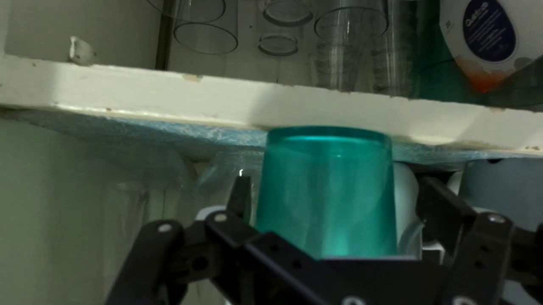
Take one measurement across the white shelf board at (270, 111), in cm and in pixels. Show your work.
Actual size ≈ 2.1 cm
Edge pixels: (269, 128), (273, 84)
Size in the image = √((273 - 269)² + (128 - 84)²) = 44 px
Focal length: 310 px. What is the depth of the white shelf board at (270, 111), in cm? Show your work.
Depth = focal length × actual size / size in the image = 310 × 2.1 / 44 = 14.8 cm
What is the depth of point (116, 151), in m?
0.236
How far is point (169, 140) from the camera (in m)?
0.217
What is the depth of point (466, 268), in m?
0.082
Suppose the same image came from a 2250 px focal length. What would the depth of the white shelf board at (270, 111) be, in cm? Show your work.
Depth = focal length × actual size / size in the image = 2250 × 2.1 / 44 = 107.4 cm
